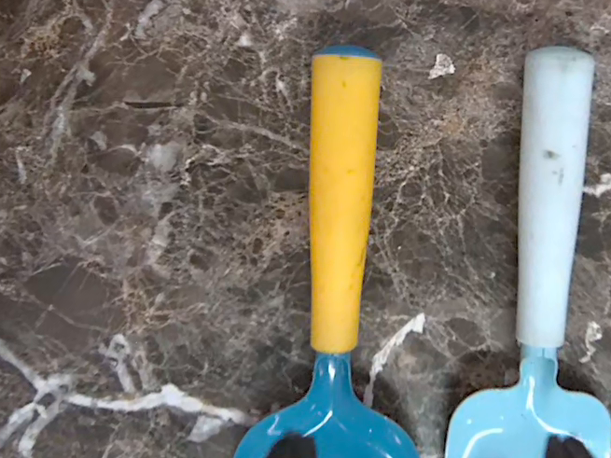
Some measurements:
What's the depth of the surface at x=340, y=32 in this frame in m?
About 0.238 m.

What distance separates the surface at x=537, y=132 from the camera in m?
0.212 m or so.

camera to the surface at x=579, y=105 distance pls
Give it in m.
Its depth is about 0.207 m.

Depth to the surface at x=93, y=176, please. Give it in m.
About 0.258 m from the camera.

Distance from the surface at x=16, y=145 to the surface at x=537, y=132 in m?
0.194 m or so.

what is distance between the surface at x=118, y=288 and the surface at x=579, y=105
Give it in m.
Best guess: 0.183 m.

